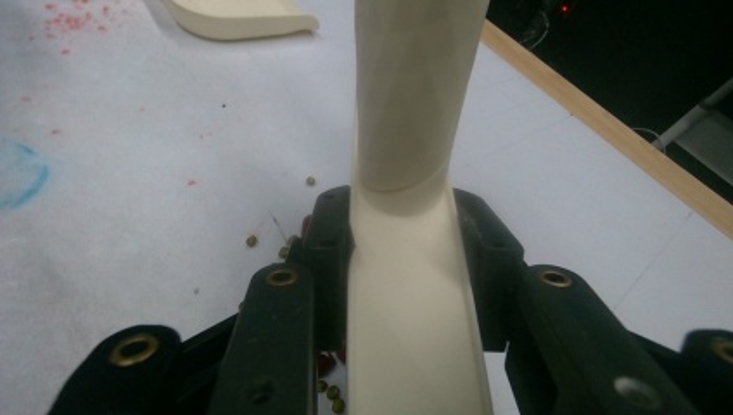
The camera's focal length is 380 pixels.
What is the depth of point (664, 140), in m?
1.321
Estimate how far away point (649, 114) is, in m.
1.402
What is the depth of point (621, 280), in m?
0.229
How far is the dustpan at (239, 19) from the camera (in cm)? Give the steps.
True size: about 9.8 cm
Opposite edges: (177, 19), (315, 19)
Size in the image = 315 - 177 = 138 px
Depth = focal length * true size / size in the image = 380 * 9.8 / 138 = 27.0 cm
